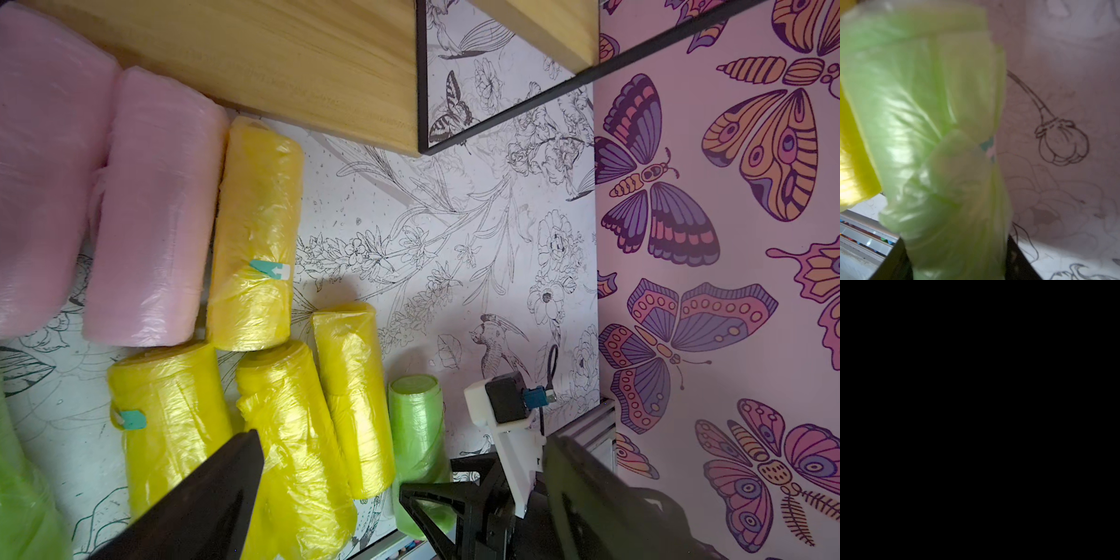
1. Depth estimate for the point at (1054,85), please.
I'd estimate 6.9 centimetres.
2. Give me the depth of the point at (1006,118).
Approximately 7.9 centimetres.
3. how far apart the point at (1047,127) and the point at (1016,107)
My estimate is 1.6 centimetres.
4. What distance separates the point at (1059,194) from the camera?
It's 8.7 centimetres away.
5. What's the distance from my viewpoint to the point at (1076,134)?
About 7.4 centimetres from the camera.
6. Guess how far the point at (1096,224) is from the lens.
8.8 centimetres or so.
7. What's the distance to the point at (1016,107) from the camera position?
That's 7.6 centimetres.
